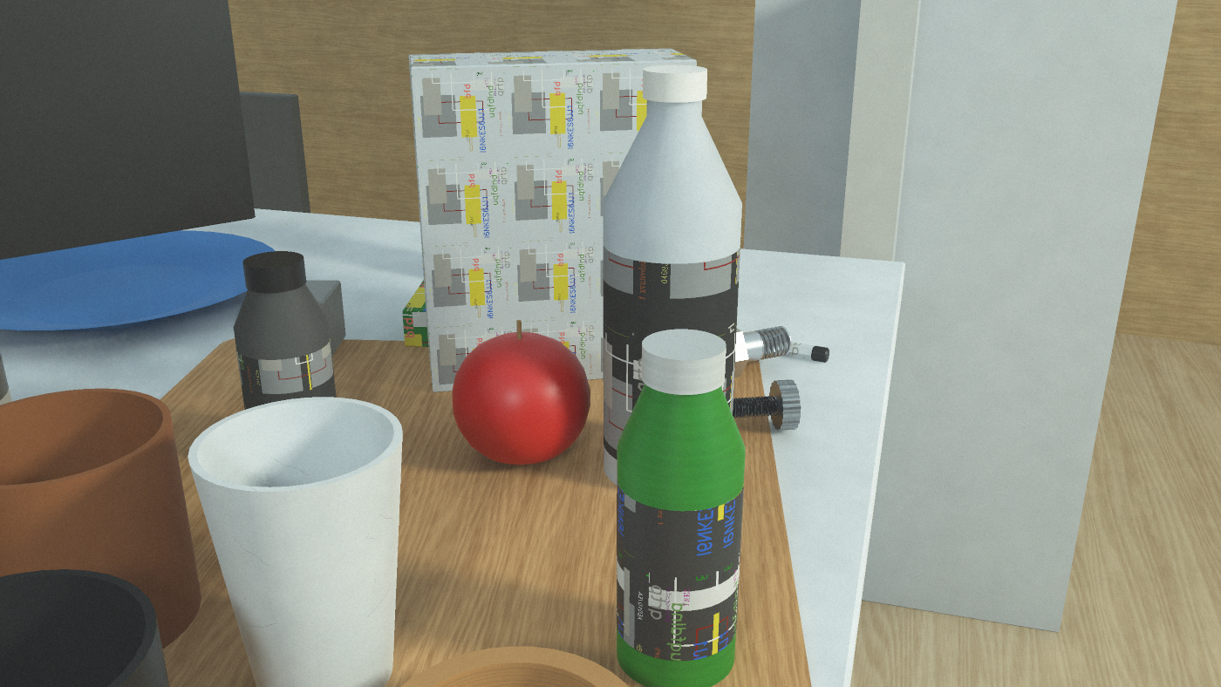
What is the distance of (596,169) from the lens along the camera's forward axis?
2.083ft

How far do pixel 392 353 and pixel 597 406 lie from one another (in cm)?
16.4

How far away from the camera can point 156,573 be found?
425mm

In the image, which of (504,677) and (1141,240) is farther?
(1141,240)

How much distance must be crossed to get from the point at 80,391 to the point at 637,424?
24.8 cm

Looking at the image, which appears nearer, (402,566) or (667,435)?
(667,435)

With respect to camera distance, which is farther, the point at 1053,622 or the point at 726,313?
the point at 1053,622

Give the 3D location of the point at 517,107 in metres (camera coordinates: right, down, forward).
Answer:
(-0.053, -0.135, 0.613)

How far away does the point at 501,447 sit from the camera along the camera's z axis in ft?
1.810

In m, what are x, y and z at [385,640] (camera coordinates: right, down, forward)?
(-0.085, 0.112, 0.406)

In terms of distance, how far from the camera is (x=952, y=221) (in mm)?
1589

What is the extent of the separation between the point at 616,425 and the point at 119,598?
0.870ft

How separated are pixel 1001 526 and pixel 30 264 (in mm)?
1450

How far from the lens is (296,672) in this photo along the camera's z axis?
1.269 feet

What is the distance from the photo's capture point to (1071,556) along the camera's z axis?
1724mm

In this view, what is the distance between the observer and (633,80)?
0.620 metres

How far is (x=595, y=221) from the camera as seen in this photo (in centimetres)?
64.7
